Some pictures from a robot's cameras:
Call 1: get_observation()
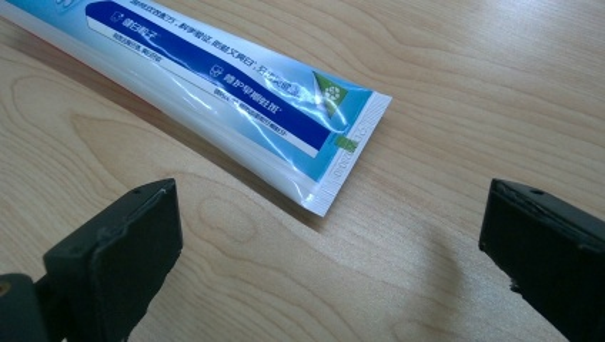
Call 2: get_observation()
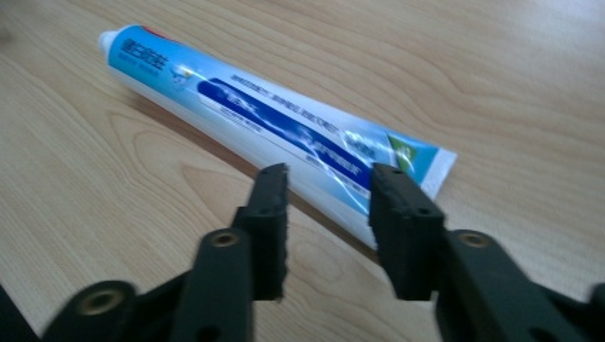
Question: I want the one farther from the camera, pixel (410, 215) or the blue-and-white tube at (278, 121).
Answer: the blue-and-white tube at (278, 121)

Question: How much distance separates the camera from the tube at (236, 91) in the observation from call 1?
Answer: 11.7 centimetres

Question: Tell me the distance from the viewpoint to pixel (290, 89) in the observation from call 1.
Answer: 12.3 centimetres

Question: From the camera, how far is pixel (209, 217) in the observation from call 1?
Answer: 11.9 centimetres

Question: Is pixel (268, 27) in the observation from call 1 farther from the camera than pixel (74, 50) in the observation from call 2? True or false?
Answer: false

